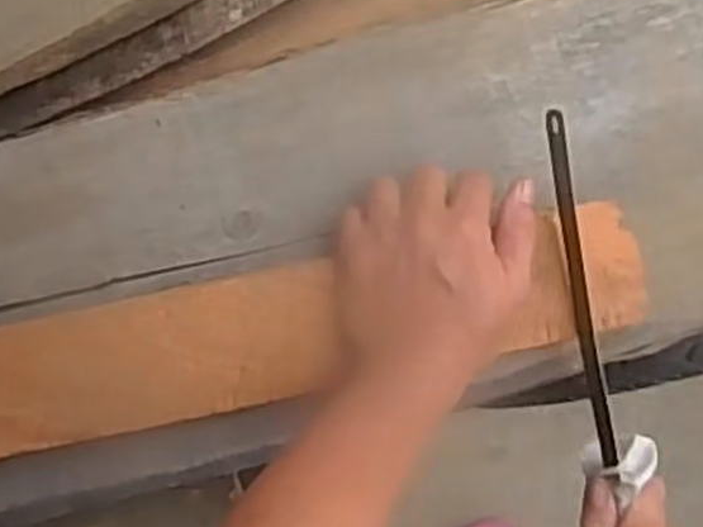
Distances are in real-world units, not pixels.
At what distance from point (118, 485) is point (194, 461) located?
0.156ft

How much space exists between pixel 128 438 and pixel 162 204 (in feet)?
0.444

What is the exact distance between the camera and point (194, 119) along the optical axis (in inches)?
21.46

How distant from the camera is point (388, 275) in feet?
1.619

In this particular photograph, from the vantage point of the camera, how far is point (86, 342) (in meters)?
0.516

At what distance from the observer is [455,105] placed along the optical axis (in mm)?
558

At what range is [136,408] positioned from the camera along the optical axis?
527 mm

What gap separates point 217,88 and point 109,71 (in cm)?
6.4

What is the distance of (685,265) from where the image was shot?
555 millimetres

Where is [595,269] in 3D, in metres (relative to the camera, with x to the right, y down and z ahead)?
(0.130, 0.004, 0.531)

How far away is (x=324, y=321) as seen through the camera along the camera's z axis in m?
0.534

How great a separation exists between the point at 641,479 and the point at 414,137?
225 millimetres

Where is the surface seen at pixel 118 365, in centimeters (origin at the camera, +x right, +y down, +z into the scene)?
(-12.8, 5.6, 52.0)

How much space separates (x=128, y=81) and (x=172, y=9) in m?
0.050

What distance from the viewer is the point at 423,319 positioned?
0.481 meters

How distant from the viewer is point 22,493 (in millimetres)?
551

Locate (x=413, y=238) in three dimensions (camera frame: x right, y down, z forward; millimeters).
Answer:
(30, -12, 491)

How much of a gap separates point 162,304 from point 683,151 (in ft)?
0.983
